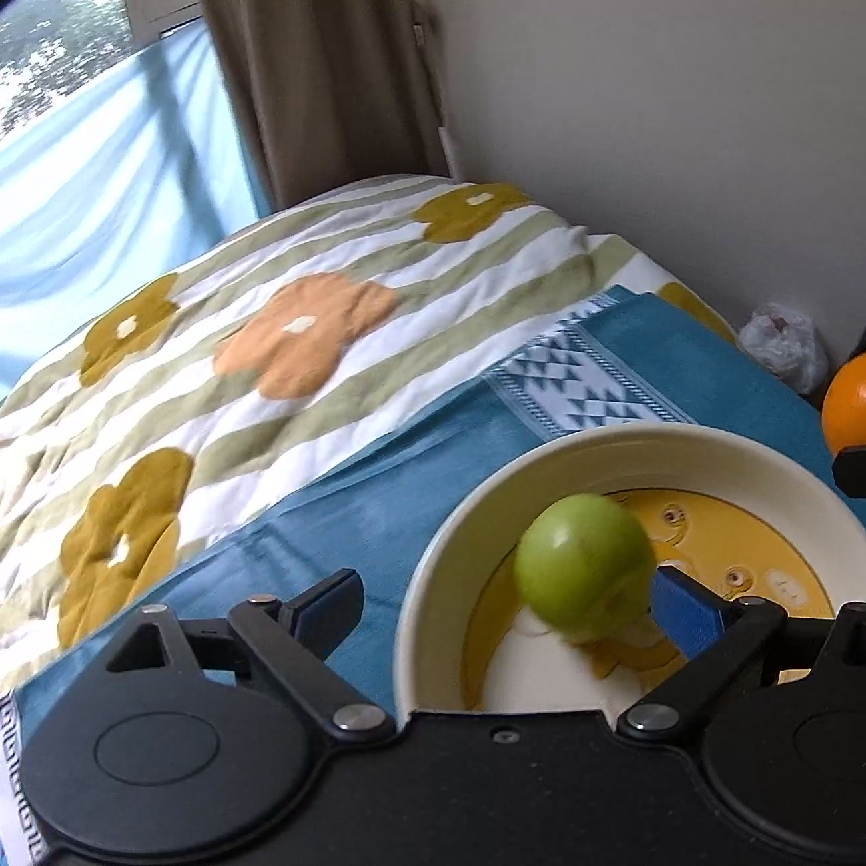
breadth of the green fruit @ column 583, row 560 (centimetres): 5
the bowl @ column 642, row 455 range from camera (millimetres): 222
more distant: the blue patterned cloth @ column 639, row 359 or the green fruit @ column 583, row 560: blue patterned cloth
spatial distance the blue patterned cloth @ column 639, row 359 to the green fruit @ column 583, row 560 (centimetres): 17
